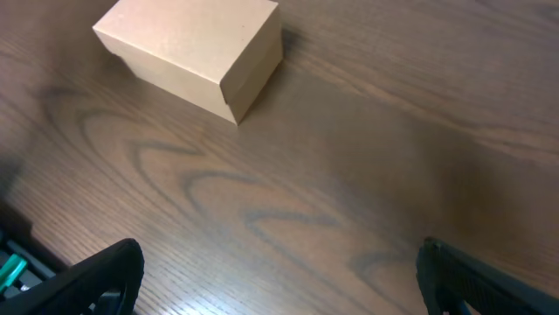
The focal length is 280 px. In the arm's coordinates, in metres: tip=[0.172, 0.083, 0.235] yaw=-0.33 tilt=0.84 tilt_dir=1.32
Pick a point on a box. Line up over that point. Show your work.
Box: at (198, 46)
Going straight down, the gripper lands at: (295, 273)
Gap right in the image ~ -0.104 m
Gap up in the image ~ 0.237 m
Image right, in the arm's axes = (cos(yaw), sin(yaw)) = (cos(-0.33), sin(-0.33)) = (0.946, -0.324)
Image up, in the arm's axes = (-sin(yaw), cos(yaw)) = (0.324, 0.946)
Move = gap right * image right + gap up * image up = -0.104 * (0.946, -0.324) + 0.237 * (0.324, 0.946) = (-0.022, 0.258) m
Target = tip + move = (0.172, 0.083) + (-0.022, 0.258) = (0.150, 0.341) m
Distance to move = sqrt((-0.022)**2 + 0.258**2) = 0.259 m
Lined up to begin with (within 0.02 m)? 0.259 >= 0.02, so no
